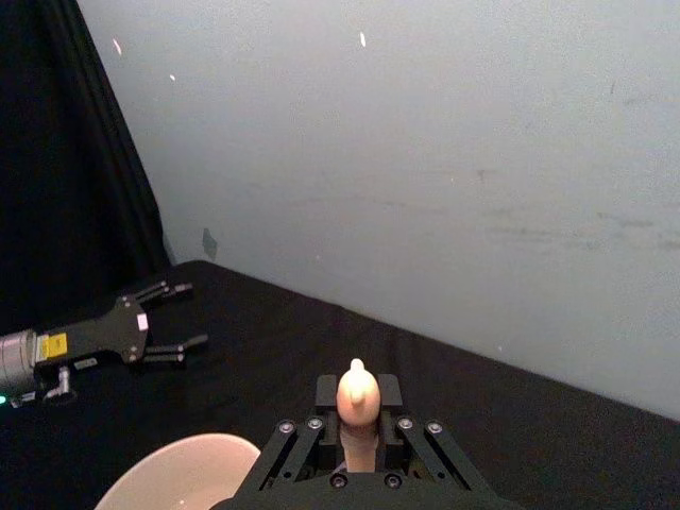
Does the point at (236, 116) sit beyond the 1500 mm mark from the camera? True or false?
False
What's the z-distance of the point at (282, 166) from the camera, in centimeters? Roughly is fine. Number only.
62
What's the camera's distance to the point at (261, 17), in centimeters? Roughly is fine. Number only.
53
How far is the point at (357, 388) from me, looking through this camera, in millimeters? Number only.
142
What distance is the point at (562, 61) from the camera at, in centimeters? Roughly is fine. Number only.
33
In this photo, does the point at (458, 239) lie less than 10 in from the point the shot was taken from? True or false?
False
